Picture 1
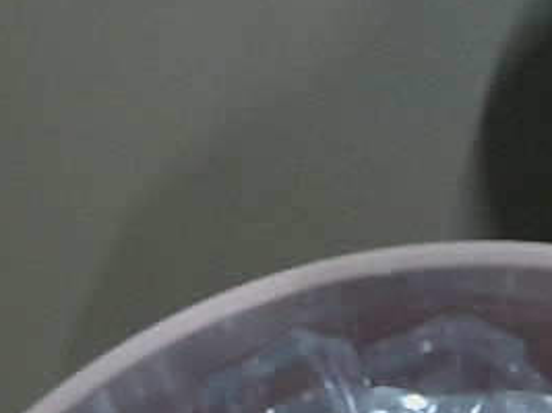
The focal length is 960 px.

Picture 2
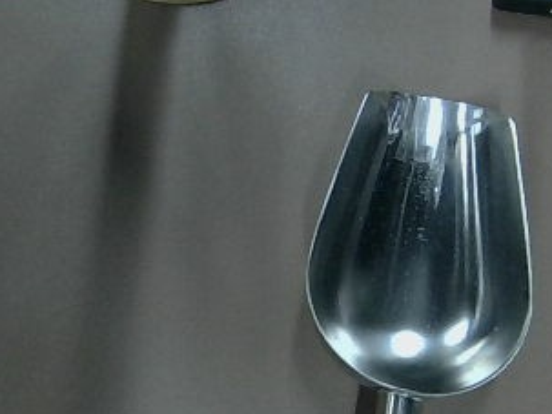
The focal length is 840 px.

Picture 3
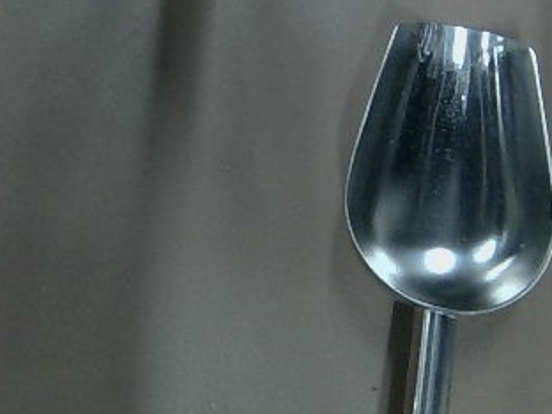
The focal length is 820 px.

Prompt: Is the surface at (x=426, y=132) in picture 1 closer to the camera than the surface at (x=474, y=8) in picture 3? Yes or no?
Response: yes

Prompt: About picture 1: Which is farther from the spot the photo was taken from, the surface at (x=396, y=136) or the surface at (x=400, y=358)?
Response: the surface at (x=396, y=136)

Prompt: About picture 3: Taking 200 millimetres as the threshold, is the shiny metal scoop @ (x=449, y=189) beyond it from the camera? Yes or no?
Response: yes

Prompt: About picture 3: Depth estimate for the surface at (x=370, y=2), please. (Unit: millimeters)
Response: around 424 millimetres

